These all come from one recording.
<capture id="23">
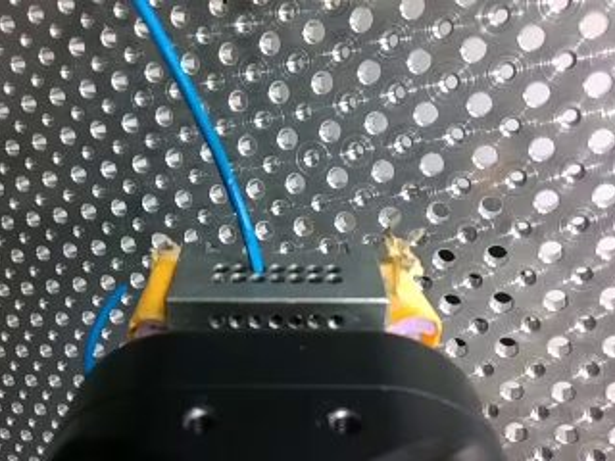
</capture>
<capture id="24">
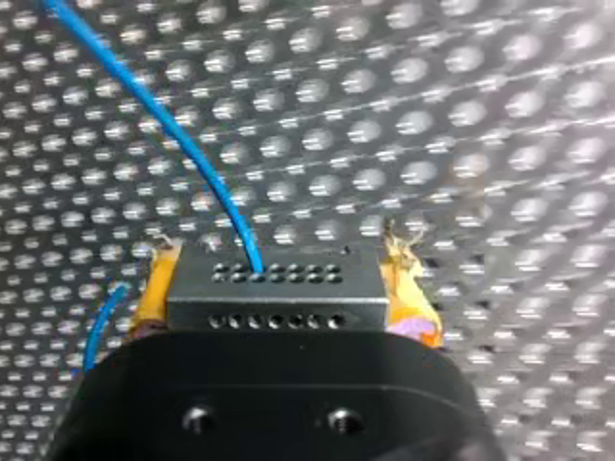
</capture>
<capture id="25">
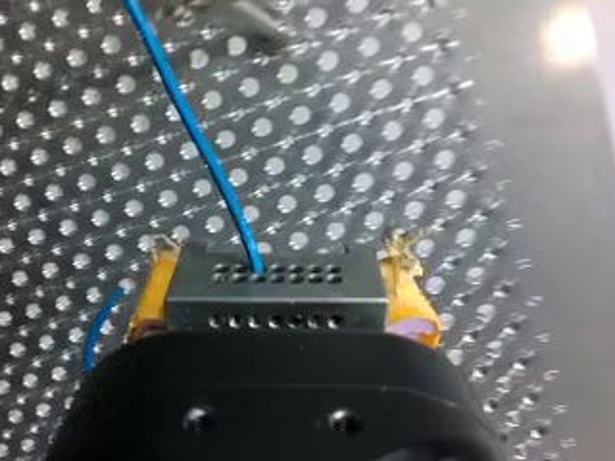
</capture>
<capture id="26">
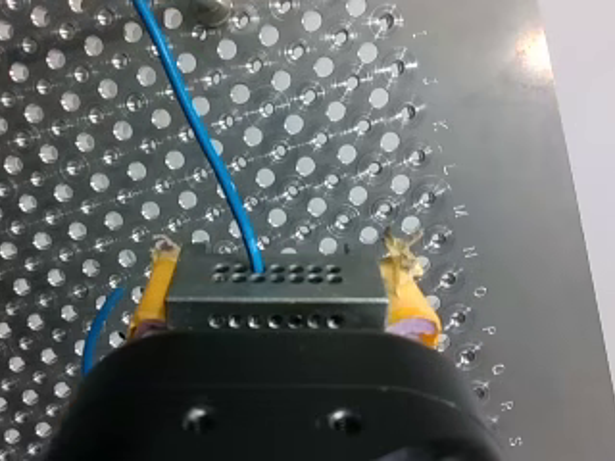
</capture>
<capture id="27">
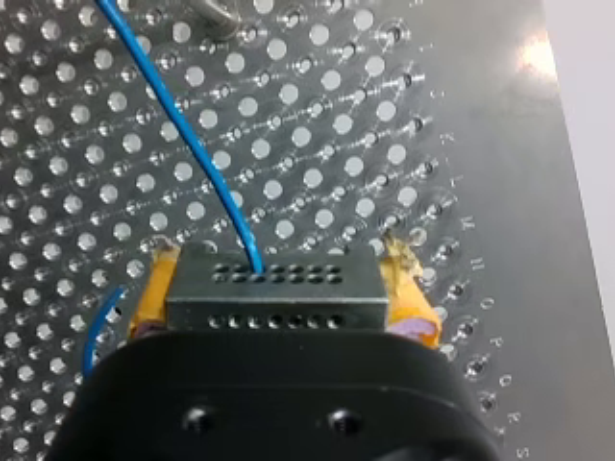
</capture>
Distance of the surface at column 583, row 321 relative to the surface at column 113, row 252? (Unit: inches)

9.6 in

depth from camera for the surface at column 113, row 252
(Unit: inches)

11.7 in

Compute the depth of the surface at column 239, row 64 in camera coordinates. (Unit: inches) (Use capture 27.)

10.9 in

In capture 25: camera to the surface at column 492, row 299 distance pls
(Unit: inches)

12.5 in

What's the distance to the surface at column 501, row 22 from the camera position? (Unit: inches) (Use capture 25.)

11.4 in

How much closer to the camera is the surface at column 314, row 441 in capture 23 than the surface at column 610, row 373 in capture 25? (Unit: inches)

9.8 in

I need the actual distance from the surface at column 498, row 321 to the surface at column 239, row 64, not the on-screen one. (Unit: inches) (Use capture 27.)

7.3 in

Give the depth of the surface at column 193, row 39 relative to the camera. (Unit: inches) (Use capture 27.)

10.9 in

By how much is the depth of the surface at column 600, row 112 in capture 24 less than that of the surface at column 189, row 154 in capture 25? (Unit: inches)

3.4 in

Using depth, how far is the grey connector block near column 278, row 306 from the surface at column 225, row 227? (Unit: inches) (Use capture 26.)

7.6 in

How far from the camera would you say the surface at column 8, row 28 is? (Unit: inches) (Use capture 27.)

10.9 in

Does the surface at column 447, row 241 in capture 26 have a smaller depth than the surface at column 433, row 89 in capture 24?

No

